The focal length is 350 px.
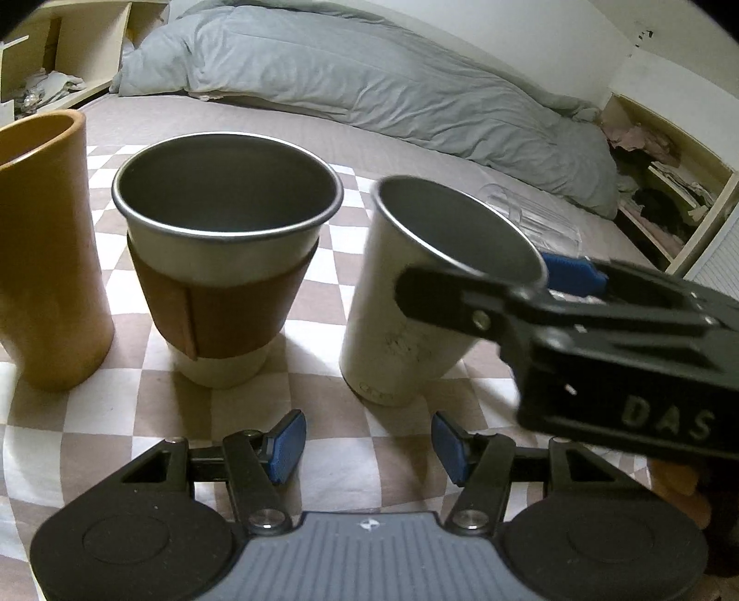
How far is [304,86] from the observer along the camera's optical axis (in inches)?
27.82

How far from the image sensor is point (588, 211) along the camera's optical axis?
114.5 cm

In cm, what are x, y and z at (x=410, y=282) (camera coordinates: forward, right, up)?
(10.5, 1.3, 1.7)

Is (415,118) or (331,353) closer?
(331,353)

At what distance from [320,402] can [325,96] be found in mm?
878

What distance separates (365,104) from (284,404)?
2.986 feet

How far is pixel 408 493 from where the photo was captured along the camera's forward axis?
16.5cm

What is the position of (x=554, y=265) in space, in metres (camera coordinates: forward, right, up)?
(0.152, 0.093, 0.036)

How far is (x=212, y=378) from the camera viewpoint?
153 mm

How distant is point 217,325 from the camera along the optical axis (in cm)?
11.5

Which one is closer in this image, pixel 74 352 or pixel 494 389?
pixel 74 352

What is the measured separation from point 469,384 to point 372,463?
0.093 metres

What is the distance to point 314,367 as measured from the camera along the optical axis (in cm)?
19.2

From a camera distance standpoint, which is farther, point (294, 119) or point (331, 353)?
point (294, 119)

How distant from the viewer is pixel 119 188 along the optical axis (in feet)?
0.274

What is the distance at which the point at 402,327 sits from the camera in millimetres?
136

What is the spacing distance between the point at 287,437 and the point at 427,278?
0.240 ft

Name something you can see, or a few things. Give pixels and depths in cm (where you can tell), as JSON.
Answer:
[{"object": "brown sleeve", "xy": [239, 320], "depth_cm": 11.7}, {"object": "tall orange cup", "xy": [42, 240]}, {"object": "plain steel cup", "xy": [382, 308], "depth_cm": 13.7}]
